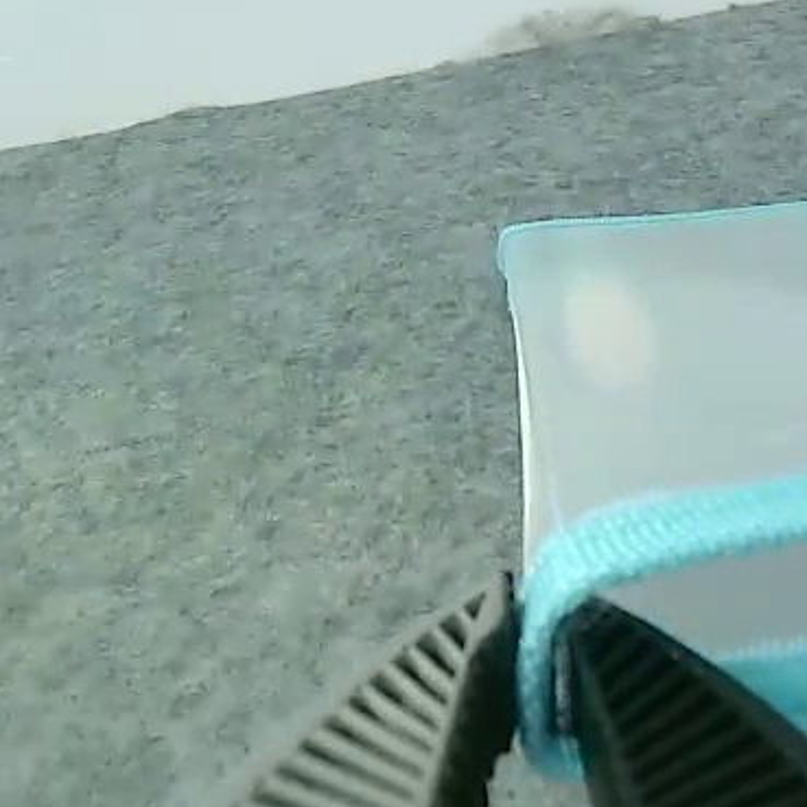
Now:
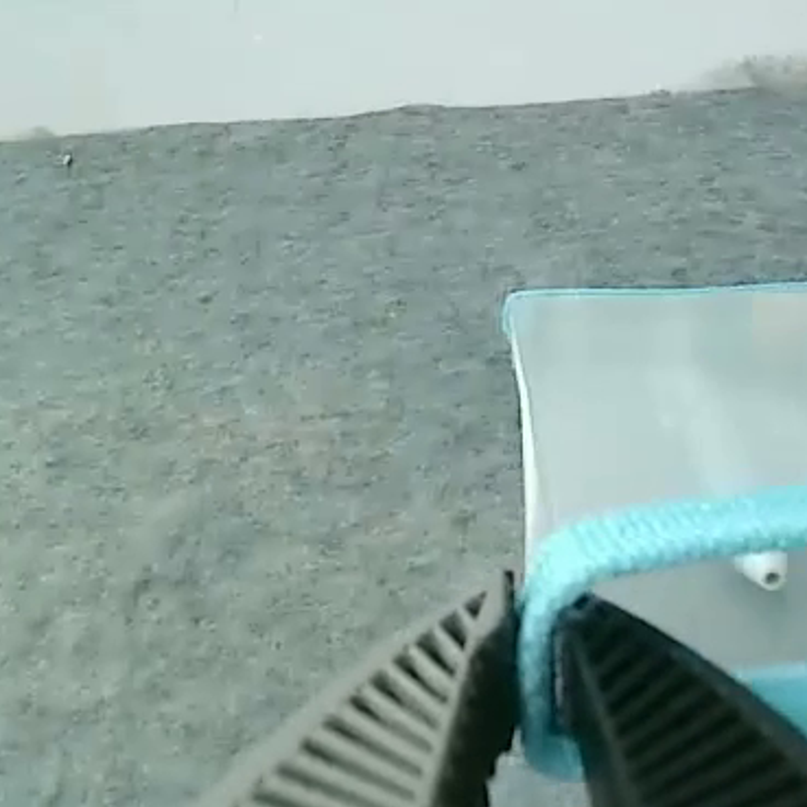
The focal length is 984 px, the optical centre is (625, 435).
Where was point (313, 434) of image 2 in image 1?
[99, 466]
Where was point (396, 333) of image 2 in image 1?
[183, 347]
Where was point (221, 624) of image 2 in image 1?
[12, 684]
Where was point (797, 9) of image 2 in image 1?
out of view
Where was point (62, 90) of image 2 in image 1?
out of view
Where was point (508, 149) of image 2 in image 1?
[290, 141]
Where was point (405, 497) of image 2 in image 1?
[205, 516]
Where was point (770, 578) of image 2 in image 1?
hidden
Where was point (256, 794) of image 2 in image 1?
on the gripper
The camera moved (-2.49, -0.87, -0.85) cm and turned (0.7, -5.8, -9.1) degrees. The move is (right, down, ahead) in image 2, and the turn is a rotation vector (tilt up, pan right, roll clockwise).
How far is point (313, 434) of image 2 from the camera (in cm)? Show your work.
Match in image 1: (99, 466)
Lens distortion: small
Without the rotation = (99, 466) rotated by (-0.7, 5.8, 9.1) degrees = (221, 404)
Disparity in x = 221 - 313 = -92 px
Pixels from centre = 221 - 625 = -404 px
Depth = (focal length · move right - pixels from centre · move ahead) / disparity = (984 · (-2.49) - (-404) · (-0.85)) / (-92) = (-2450.16 - 343.4) / (-92) = -2793.56 / (-92) = 30.4 cm
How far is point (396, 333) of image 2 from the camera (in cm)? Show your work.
Match in image 1: (183, 347)
Lens distortion: small
Without the rotation = (183, 347) rotated by (-0.7, 5.8, 9.1) degrees = (315, 304)
Disparity in x = 315 - 396 = -81 px
Pixels from centre = 315 - 625 = -310 px
Depth = (focal length · move right - pixels from centre · move ahead) / disparity = (984 · (-2.49) - (-310) · (-0.85)) / (-81) = (-2450.16 - 263.5) / (-81) = -2713.66 / (-81) = 33.5 cm
